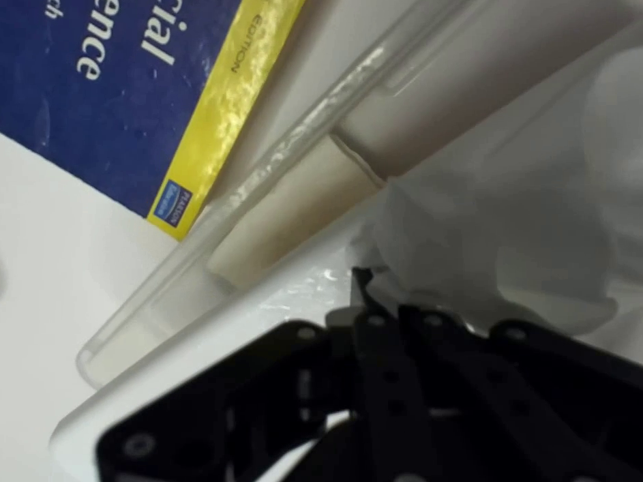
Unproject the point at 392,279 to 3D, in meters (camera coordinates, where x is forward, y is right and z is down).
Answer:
(0.158, 0.022, 0.012)

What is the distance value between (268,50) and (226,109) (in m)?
0.034

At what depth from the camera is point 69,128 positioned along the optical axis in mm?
245

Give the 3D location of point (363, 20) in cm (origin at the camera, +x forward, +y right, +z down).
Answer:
(23.6, 1.9, -10.3)

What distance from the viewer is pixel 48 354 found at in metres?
0.406

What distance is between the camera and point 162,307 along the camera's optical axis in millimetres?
340

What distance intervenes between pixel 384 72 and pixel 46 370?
0.372 metres

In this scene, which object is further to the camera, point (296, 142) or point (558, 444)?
point (296, 142)

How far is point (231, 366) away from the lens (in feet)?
0.347

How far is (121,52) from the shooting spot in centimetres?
22.4

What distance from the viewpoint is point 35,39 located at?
226 mm

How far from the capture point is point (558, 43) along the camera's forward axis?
0.236m

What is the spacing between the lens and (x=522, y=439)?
82 mm

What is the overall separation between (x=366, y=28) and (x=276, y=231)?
12.0 centimetres

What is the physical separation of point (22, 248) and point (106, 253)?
0.230 ft

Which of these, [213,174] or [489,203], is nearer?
[489,203]

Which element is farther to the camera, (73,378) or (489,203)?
(73,378)
